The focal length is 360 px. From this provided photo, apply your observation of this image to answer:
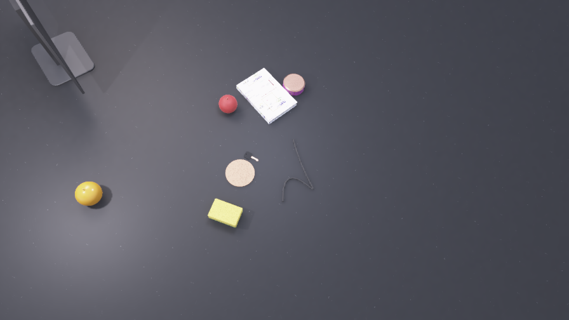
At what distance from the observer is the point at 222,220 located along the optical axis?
1170mm

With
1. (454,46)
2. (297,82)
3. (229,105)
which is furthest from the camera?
(454,46)

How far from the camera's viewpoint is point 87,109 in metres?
1.32

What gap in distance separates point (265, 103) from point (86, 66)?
2.294 feet

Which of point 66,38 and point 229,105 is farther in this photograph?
point 66,38

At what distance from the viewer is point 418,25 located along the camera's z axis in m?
1.63

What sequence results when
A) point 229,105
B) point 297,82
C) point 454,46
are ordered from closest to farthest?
1. point 229,105
2. point 297,82
3. point 454,46

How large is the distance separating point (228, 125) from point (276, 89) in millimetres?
235

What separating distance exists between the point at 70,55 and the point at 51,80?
0.12 m

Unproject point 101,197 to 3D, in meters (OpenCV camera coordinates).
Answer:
(-0.595, 0.123, 1.176)

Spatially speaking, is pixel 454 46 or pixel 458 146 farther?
pixel 454 46

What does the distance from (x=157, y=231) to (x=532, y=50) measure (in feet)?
5.72

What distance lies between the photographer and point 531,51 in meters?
1.62

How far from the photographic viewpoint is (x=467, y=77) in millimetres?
1532

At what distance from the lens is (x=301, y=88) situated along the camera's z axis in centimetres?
139.7

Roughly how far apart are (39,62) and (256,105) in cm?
83.8

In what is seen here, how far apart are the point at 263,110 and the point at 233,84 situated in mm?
174

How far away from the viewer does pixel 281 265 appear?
116.1cm

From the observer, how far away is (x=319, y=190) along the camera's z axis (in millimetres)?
1274

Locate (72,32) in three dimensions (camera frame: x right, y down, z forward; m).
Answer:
(-0.843, -0.507, 1.443)

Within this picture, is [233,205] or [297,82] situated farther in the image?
[297,82]

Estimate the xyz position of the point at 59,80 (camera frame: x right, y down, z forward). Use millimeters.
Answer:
(-839, -295, 1350)

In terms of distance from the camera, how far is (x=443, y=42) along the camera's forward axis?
5.249 feet
